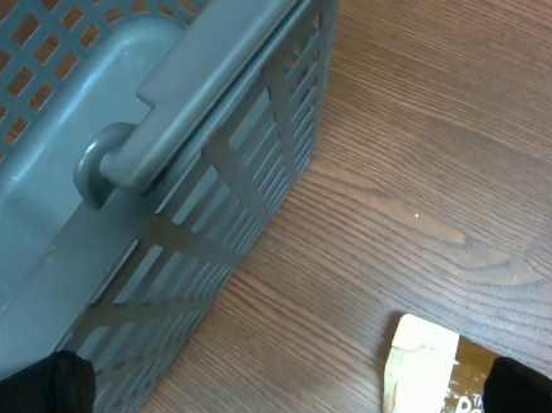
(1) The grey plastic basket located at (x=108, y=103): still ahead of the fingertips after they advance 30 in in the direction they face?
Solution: no
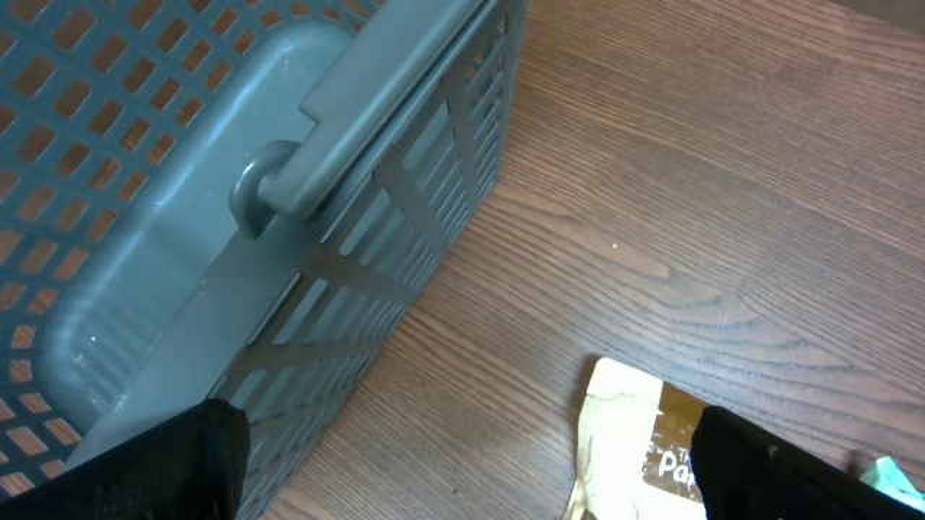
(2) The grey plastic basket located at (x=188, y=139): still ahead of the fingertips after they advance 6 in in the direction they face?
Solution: yes
